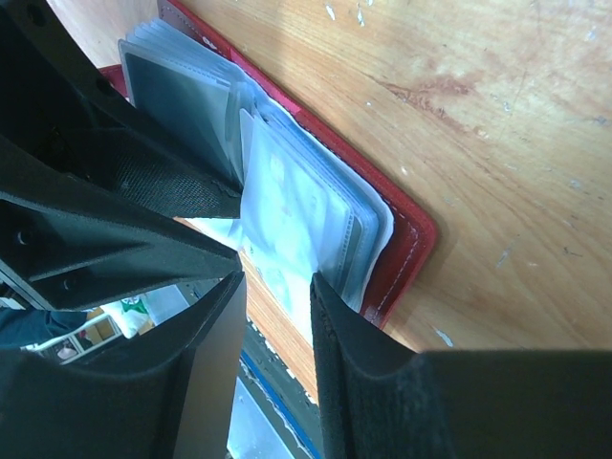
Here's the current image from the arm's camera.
(1) Going by depth from the camera, is pixel <328, 105> the nearer one relative to pixel <434, 178>?
Solution: No.
(2) Need depth of pixel <426, 187> from the camera. Measure in centimeters.
Solution: 10.4
(3) How far away from the viewer does pixel <567, 89> sit? Measure in centimeters.
Solution: 7.0
(4) Calculate the distance from pixel <567, 89> to pixel <328, 105>. Measure in centimeters.
Solution: 6.5
(5) How far is pixel <321, 229> from pixel <434, 178>? Measure in centimeters.
Solution: 4.4
(6) Depth reading at pixel <194, 63>? Measure in centimeters.
Solution: 15.2
